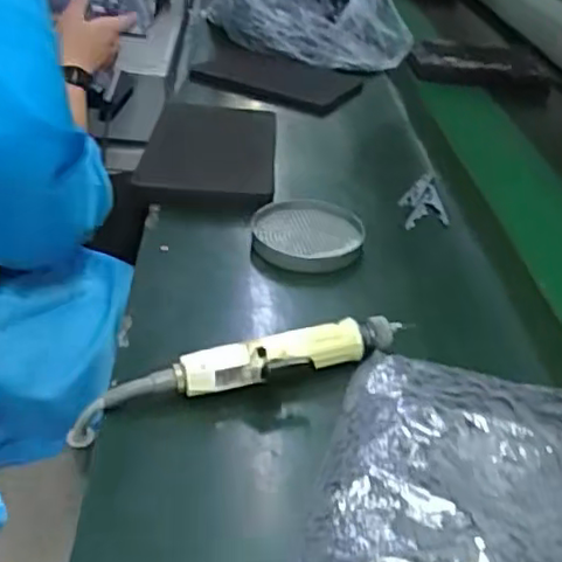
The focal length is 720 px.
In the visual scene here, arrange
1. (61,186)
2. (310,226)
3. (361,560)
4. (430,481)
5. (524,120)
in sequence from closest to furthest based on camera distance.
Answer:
(361,560), (430,481), (61,186), (310,226), (524,120)

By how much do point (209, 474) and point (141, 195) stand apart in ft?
1.285

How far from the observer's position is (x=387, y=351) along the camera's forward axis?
1.949 ft

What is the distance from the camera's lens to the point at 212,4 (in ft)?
4.530

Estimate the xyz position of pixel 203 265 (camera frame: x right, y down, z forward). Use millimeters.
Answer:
(-75, -16, 714)

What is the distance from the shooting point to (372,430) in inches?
20.02

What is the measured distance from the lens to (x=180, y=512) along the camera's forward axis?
0.493 m

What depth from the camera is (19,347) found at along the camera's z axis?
759 mm

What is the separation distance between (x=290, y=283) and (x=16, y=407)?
316 millimetres

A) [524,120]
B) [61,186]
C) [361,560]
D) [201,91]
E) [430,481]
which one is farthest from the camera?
[524,120]

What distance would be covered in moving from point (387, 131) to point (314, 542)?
759 mm

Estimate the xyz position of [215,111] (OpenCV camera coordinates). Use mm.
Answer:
(-90, -237, 997)

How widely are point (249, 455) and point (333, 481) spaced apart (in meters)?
0.072

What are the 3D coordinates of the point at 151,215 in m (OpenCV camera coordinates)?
(-0.137, -0.071, 0.773)

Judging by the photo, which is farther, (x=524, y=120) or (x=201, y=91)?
(x=524, y=120)

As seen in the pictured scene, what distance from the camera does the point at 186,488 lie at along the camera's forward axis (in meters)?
0.510

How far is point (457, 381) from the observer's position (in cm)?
55.7

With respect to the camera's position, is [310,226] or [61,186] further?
[310,226]

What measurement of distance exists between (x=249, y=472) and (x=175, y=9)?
4.561ft

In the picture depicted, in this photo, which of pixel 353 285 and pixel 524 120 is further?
pixel 524 120

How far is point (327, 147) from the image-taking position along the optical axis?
41.05 inches

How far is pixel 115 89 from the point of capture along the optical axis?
2.809 feet

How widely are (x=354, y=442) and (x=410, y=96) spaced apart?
0.829 metres
